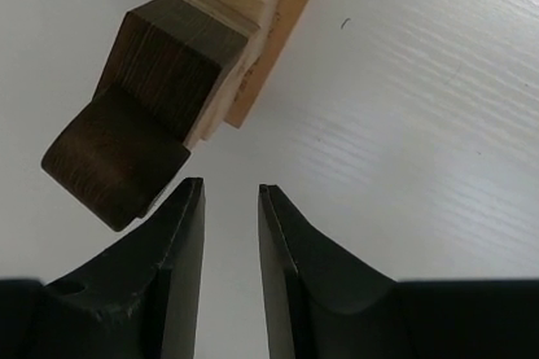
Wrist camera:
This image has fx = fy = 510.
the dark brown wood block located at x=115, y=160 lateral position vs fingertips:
left by 0.03 meters
